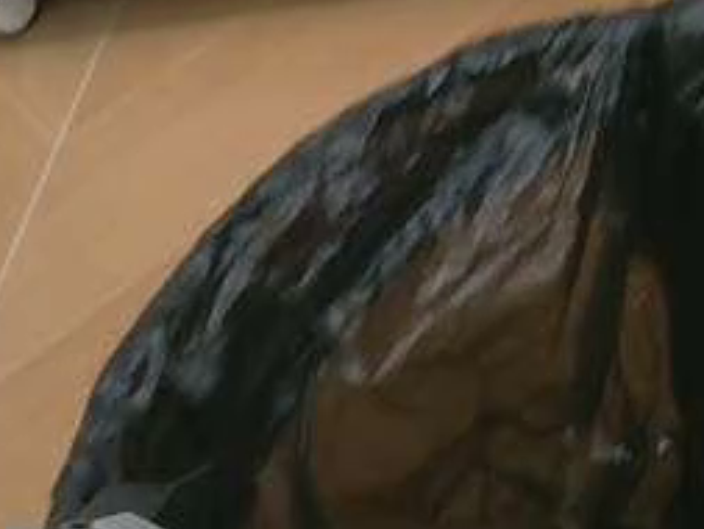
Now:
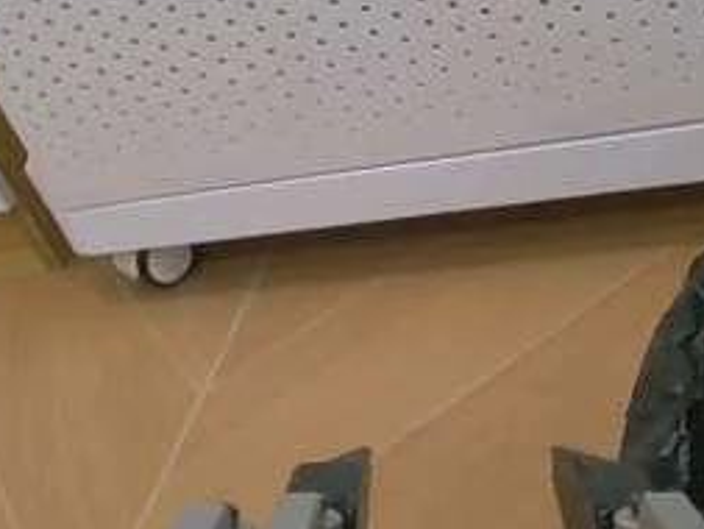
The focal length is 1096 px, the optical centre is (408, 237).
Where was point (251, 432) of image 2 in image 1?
[112, 182]
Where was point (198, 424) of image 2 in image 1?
[55, 177]
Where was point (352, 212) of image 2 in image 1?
out of view
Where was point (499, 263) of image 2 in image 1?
out of view
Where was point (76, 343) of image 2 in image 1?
out of view
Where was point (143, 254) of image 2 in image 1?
out of view
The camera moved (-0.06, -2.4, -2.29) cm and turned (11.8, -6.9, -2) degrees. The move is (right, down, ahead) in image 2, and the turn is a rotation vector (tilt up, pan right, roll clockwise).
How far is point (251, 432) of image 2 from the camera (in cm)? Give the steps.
Match in image 1: (112, 182)
Lens distortion: small
Corrected for the turn = (112, 182) rotated by (-11.8, 6.9, 2) degrees = (246, 400)
Disparity in y = 400 - 432 = -32 px
Pixels from centre = 400 - 237 = 163 px
Depth = (focal length · move down - pixels from centre · move ahead) / disparity = (1096 · (-2.4) - 163 · (-2.29)) / (-32) = (-2630.4 - (-373.27)) / (-32) = -2257.13 / (-32) = 70.5 cm
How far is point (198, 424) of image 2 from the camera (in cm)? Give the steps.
Match in image 1: (55, 177)
Lens distortion: small
Corrected for the turn = (55, 177) rotated by (-11.8, 6.9, 2) degrees = (192, 393)
Disparity in y = 393 - 424 = -31 px
Pixels from centre = 393 - 237 = 156 px
Depth = (focal length · move down - pixels from centre · move ahead) / disparity = (1096 · (-2.4) - 156 · (-2.29)) / (-31) = (-2630.4 - (-357.24)) / (-31) = -2273.16 / (-31) = 73.3 cm
